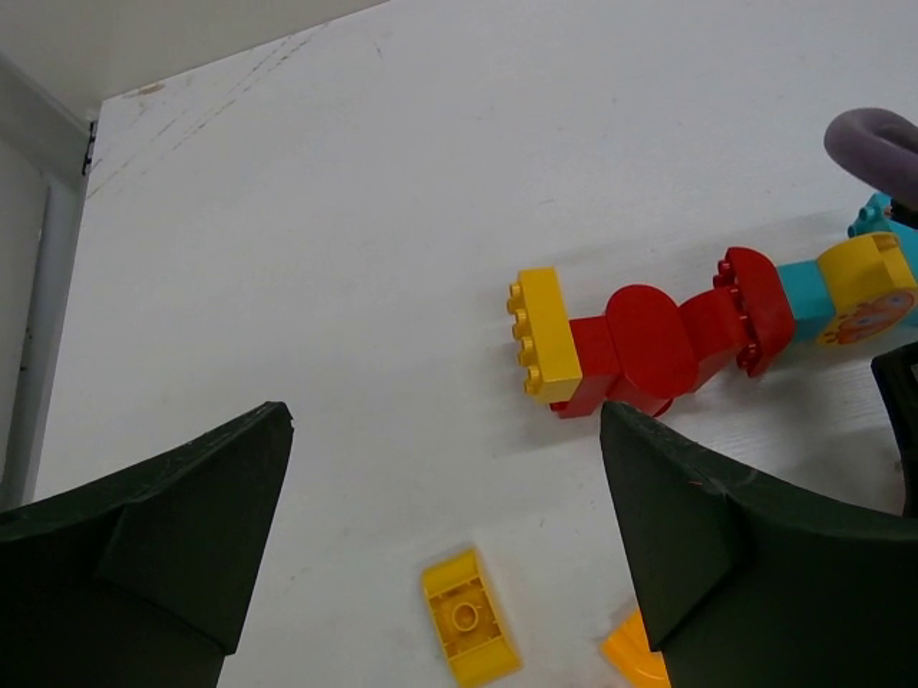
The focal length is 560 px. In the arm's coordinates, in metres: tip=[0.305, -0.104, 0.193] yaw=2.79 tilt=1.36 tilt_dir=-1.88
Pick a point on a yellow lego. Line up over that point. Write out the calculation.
Yellow lego: at (474, 634)
Spot straight below the gripper: (528, 526)
Offset right in the image ≈ -0.028 m
Offset up in the image ≈ -0.054 m
Image right, in the arm's axes = (cos(yaw), sin(yaw)) = (cos(2.79), sin(2.79)) = (-0.939, 0.344)
Image up, in the arm's axes = (-sin(yaw), cos(yaw)) = (-0.344, -0.939)
Move = offset right · image right + offset up · image up = -0.028 · (-0.939, 0.344) + (-0.054) · (-0.344, -0.939) = (0.045, 0.041) m
Target = tip + move = (0.305, -0.104) + (0.045, 0.041) = (0.350, -0.063) m
Distance to move = √(0.045² + 0.041²) = 0.061 m
Lined up already (within 0.02 m)? 0.061 ≥ 0.02, so no
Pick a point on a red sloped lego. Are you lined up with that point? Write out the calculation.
Red sloped lego: at (651, 343)
Spot straight below the gripper: (528, 526)
Offset right in the image ≈ 0.073 m
Offset up in the image ≈ 0.072 m
Image right, in the arm's axes = (cos(yaw), sin(yaw)) = (cos(2.79), sin(2.79)) = (-0.939, 0.344)
Image up, in the arm's axes = (-sin(yaw), cos(yaw)) = (-0.344, -0.939)
Move = offset right · image right + offset up · image up = 0.073 · (-0.939, 0.344) + 0.072 · (-0.344, -0.939) = (-0.093, -0.042) m
Target = tip + move = (0.305, -0.104) + (-0.093, -0.042) = (0.212, -0.146) m
Distance to move = √((-0.093)² + (-0.042)²) = 0.102 m
Lined up (within 0.02 m)? 0.102 ≥ 0.02, so no
